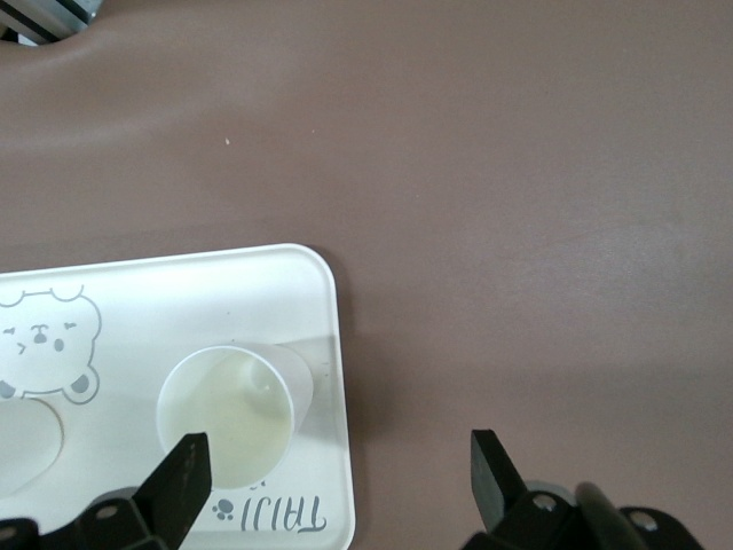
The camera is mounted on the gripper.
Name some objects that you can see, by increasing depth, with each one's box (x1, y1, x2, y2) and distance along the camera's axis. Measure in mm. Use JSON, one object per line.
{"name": "white plastic cup", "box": [157, 344, 313, 488], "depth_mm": 315}
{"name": "white tray", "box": [0, 244, 355, 550], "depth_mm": 332}

